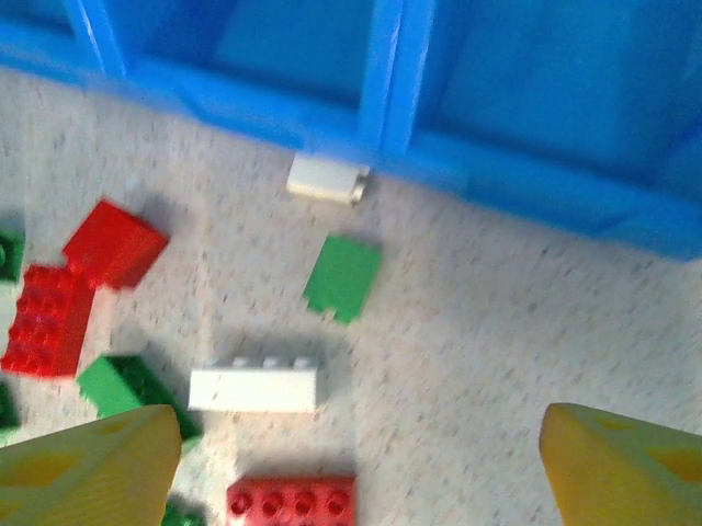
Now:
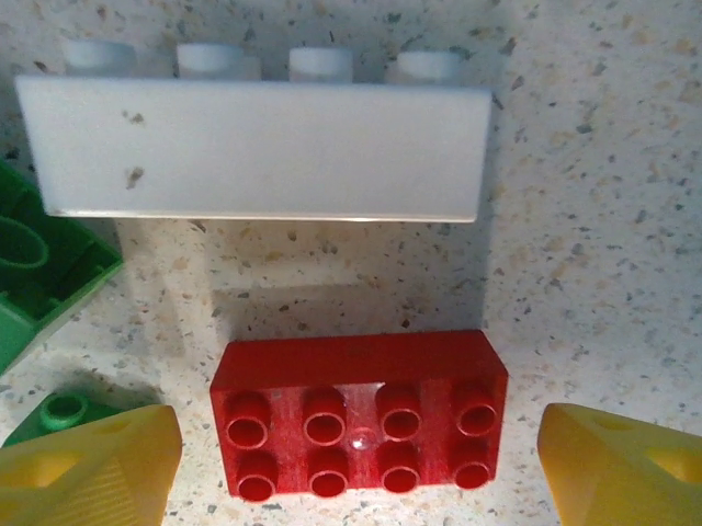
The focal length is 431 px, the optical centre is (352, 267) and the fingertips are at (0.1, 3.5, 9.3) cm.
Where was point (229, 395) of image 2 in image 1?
[233, 494]
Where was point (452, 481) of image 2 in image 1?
out of view
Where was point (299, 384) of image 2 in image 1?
[265, 490]
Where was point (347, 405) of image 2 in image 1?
[282, 500]
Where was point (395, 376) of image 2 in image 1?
[304, 487]
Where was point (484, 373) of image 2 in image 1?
[343, 486]
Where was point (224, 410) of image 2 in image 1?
[230, 500]
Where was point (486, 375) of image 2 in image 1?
[343, 486]
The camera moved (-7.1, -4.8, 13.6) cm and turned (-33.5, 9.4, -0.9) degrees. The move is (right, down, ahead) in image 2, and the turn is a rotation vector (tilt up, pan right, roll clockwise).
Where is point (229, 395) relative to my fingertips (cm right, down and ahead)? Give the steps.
Match in image 1: (233, 494)
Lens distortion: small
Without the rotation = (233, 494) rotated by (33.5, -9.4, 0.9) degrees = (168, 226)
Shift in y = 226 - 395 = -169 px
Pixels from centre = 226 - 267 = -41 px
Depth = (focal length * move down - pixels from centre * move ahead) / shift = (431 * (-4.8) - (-41) * 13.6) / (-169) = (-2068.8 - (-557.6)) / (-169) = -1511.2 / (-169) = 8.9 cm
Right of the camera = (x - centre x) * depth / focal length = (229 - 352) * 8.9 / 431 = -2.5 cm
Down from the camera = (y - centre y) * depth / focal length = (395 - 267) * 8.9 / 431 = 2.6 cm
Offset = (right, down, depth) - fingertips = (-2.5, 2.6, 8.9) - (0.1, 3.5, 9.3) = (-2.6, -0.9, -0.4) cm
Between the fingers? maybe
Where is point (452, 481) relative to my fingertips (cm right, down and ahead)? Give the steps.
Match in image 1: out of view, so can't triangulate
Estimated depth: about 9.9 cm
Right of the camera = (x - centre x) * depth / focal length = (452 - 352) * 9.9 / 431 = 2.3 cm
Down from the camera = (y - centre y) * depth / focal length = (481 - 267) * 9.9 / 431 = 4.9 cm
Offset = (right, down, depth) - fingertips = (2.3, 4.9, 9.9) - (0.1, 3.5, 9.3) = (2.2, 1.4, 0.6) cm
Between the fingers? maybe
